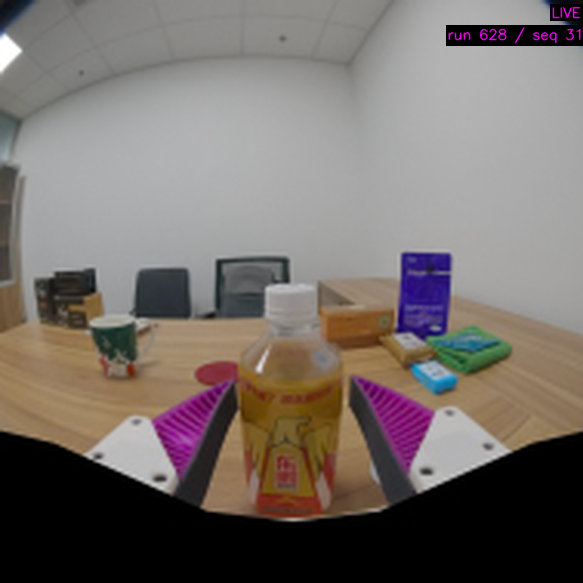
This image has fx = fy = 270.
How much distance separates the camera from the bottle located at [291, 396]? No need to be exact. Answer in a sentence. The estimated depth of the bottle located at [291, 396] from the camera is 13 cm.
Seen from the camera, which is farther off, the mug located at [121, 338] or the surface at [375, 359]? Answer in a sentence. Of the mug located at [121, 338] and the surface at [375, 359], the one with the larger depth is the surface at [375, 359].
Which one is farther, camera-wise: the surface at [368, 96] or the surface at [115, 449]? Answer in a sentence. Between the surface at [368, 96] and the surface at [115, 449], the one lying at greater depth is the surface at [368, 96].
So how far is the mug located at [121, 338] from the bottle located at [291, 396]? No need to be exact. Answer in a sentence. The distance from the mug located at [121, 338] to the bottle located at [291, 396] is 36 cm.
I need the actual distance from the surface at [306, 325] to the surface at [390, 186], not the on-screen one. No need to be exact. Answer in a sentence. distance from the surface at [306, 325] to the surface at [390, 186] is roughly 156 cm
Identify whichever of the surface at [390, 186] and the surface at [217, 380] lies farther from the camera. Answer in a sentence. Between the surface at [390, 186] and the surface at [217, 380], the greater distance from the camera belongs to the surface at [390, 186].
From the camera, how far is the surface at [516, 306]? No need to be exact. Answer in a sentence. The camera sees the surface at [516, 306] at a depth of 64 cm.
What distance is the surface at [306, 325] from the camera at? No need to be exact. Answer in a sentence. The distance between the lens and the surface at [306, 325] is 14 cm.
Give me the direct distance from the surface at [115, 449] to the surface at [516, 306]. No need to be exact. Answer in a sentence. The surface at [115, 449] and the surface at [516, 306] sit about 98 cm from each other.
